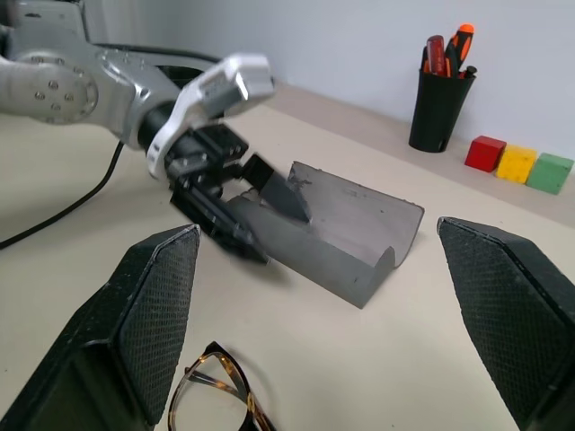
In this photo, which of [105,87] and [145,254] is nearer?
[145,254]

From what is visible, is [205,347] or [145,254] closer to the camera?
[145,254]

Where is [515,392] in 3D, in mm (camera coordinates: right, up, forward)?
(45, -35, 68)

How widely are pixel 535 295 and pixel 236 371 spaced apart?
0.180 m

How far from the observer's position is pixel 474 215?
404 mm

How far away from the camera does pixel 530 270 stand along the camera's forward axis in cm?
6.6

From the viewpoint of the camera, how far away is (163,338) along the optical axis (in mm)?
74

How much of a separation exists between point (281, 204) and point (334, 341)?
13.3 centimetres

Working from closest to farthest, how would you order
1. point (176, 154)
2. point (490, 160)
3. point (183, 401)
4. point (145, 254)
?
point (145, 254) → point (183, 401) → point (176, 154) → point (490, 160)

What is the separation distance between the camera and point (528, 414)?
64mm

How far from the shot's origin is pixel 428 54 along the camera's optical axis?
0.531 m

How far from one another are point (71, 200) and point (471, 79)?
0.549 metres

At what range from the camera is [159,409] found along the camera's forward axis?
2.79 inches

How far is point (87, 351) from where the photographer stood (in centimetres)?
5.6

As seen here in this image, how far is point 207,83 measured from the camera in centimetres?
23.9

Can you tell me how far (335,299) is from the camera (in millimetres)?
274

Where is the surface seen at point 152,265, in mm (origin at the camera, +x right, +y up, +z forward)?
(-27, -10, 71)

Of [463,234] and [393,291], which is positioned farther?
[393,291]

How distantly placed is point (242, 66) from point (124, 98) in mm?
114

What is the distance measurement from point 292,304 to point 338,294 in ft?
0.124

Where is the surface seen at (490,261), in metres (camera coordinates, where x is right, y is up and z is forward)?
(0.045, -0.010, 0.076)

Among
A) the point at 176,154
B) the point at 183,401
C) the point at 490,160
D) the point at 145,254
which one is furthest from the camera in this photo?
the point at 490,160

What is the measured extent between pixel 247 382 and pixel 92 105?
234 mm
